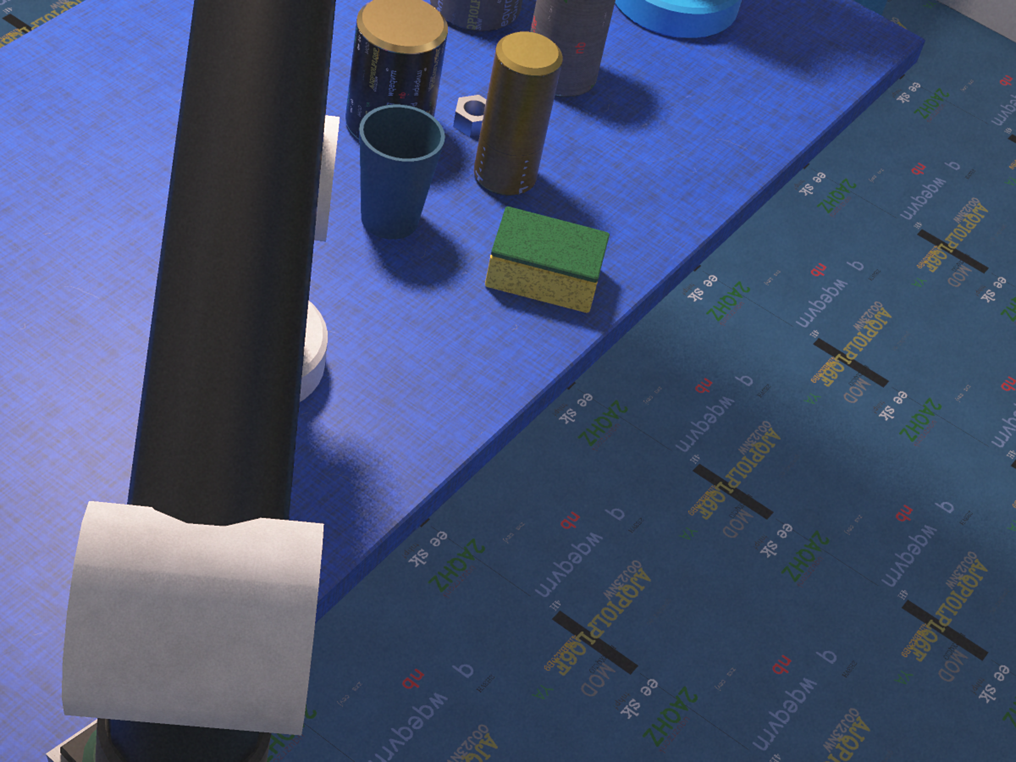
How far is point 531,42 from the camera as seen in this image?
1484mm

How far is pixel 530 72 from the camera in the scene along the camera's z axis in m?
1.463

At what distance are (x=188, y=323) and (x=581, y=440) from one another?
1.856 metres

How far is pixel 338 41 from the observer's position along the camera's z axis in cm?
166.2

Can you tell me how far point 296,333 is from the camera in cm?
77.9

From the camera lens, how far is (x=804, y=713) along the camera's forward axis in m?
2.352

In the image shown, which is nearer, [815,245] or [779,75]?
[779,75]

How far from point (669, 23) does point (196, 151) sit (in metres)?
0.995

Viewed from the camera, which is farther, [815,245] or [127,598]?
[815,245]

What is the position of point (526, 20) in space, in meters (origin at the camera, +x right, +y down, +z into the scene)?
(0.017, -0.329, 1.724)

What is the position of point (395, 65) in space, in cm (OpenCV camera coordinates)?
(-8.9, -25.1, 150.4)

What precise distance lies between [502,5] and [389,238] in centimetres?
29.7

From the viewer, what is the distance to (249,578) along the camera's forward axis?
2.297 feet

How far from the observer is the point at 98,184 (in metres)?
1.496

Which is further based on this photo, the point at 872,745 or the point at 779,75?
the point at 872,745

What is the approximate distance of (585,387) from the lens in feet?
8.748

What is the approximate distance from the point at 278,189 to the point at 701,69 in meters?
0.982

